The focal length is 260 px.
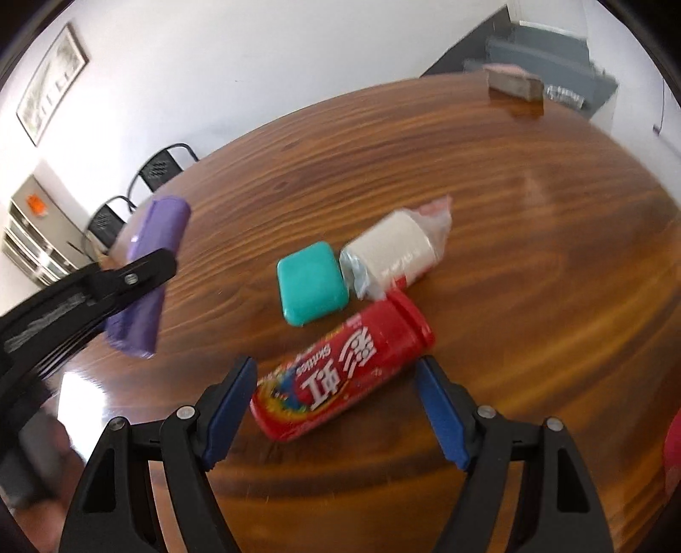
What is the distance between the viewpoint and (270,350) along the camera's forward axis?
0.517 ft

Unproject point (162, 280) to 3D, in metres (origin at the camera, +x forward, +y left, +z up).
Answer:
(0.121, 0.095, 0.006)

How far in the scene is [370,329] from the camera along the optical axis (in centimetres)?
11.3

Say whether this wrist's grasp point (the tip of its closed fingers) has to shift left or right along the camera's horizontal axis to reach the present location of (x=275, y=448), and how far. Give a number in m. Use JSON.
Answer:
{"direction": "left", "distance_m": 0.034}

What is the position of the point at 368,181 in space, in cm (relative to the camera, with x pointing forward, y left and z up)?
(22.2, -3.0, 9.9)

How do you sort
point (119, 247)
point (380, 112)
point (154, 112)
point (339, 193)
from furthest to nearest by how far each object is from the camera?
point (154, 112)
point (119, 247)
point (380, 112)
point (339, 193)

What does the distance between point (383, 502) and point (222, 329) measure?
6.12 inches

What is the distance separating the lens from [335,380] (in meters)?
0.108

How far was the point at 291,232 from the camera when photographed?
21.5 centimetres

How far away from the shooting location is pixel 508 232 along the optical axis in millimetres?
147

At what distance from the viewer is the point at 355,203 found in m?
0.209

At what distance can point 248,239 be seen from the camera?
0.231 meters

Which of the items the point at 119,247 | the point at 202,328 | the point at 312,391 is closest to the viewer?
the point at 312,391

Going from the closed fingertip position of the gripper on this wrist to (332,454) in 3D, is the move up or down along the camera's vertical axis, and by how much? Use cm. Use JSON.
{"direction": "down", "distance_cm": 4.5}

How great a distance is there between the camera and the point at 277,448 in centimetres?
12.1

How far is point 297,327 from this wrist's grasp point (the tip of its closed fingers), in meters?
0.042

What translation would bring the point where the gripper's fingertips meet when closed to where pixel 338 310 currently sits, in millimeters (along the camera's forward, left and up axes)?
(26, -1, 25)

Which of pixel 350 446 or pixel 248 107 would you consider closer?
pixel 350 446

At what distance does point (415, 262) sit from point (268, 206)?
0.178m

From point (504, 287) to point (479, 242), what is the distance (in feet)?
0.122

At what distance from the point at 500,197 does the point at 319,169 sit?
185mm

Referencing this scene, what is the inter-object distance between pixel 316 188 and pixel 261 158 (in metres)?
0.166

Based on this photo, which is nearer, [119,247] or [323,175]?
[323,175]

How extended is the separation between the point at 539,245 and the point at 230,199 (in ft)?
1.069

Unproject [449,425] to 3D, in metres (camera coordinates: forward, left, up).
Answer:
(0.072, -0.037, -0.044)

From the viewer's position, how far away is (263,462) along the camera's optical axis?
0.389 feet

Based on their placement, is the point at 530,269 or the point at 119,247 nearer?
the point at 530,269
